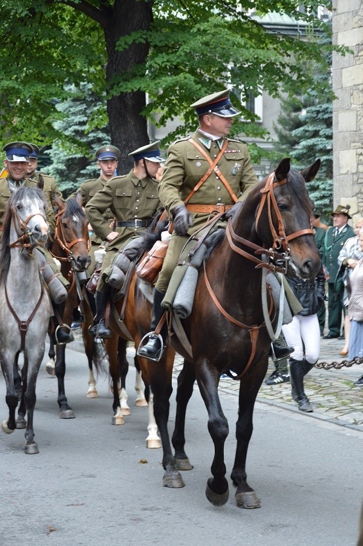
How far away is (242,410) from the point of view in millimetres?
11208

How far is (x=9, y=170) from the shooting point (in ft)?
54.1

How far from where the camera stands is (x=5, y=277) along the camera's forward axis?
48.7 feet

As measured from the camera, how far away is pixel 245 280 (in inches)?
421

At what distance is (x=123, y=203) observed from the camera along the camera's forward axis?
16497 millimetres

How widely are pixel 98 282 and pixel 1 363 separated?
5.95ft

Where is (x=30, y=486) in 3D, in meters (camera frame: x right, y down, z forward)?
(-1.17, 1.65, 11.85)

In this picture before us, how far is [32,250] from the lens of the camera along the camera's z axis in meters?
14.7

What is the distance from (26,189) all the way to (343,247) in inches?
440

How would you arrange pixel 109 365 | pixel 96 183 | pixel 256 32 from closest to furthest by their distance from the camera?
pixel 109 365
pixel 96 183
pixel 256 32

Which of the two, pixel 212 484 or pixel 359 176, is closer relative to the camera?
pixel 212 484

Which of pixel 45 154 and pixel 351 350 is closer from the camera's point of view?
pixel 351 350

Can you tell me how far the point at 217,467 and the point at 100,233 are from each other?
21.8ft

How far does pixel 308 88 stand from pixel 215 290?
2264 cm

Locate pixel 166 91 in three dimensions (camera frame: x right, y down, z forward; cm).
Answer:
(-29, -342, 2883)

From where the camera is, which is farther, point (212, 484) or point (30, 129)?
point (30, 129)

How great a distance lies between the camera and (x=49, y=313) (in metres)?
15.0

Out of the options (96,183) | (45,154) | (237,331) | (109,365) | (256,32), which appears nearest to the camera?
(237,331)

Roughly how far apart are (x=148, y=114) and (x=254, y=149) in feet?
7.04

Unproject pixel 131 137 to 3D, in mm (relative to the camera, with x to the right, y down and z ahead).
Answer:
(-972, -2633, 29809)

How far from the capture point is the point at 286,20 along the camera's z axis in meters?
70.2

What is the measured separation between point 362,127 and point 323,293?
1753cm

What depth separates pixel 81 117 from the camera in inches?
2205
